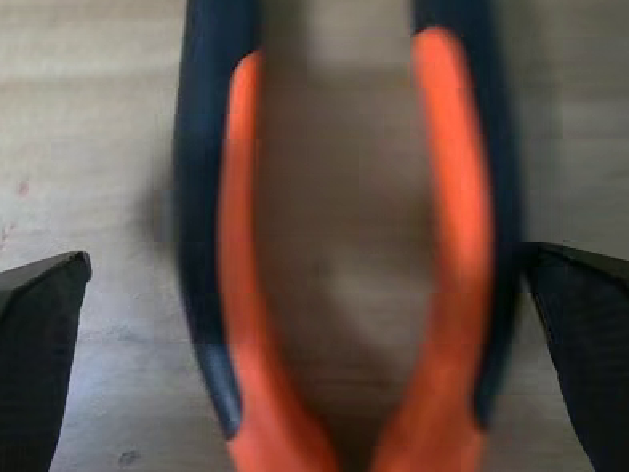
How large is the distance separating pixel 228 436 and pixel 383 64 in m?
0.069

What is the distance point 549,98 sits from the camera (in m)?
0.114

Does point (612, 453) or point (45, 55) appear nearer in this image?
point (612, 453)

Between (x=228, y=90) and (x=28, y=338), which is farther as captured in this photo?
(x=228, y=90)

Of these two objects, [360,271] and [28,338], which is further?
[360,271]

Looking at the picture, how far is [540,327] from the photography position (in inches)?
4.53

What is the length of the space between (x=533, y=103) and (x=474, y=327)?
42 mm

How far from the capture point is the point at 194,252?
0.098m

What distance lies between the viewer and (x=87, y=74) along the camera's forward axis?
112 millimetres

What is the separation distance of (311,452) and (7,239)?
69 millimetres

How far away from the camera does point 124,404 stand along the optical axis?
12.1 centimetres

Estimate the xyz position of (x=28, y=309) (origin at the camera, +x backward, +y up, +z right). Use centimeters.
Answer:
(-7.6, -0.9, -3.6)

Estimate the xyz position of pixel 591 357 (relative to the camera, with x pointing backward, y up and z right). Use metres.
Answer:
(-0.088, -0.016, 0.037)

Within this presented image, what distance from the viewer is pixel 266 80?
0.111 meters

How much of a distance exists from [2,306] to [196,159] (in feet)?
0.124

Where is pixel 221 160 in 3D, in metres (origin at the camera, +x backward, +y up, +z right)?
(-0.097, 0.012, -0.014)

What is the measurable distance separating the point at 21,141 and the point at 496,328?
9.0 cm

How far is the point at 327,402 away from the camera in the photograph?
119 millimetres

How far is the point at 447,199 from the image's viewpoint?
0.102 m

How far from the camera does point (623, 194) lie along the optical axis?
11.6 centimetres

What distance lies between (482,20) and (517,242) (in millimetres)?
35
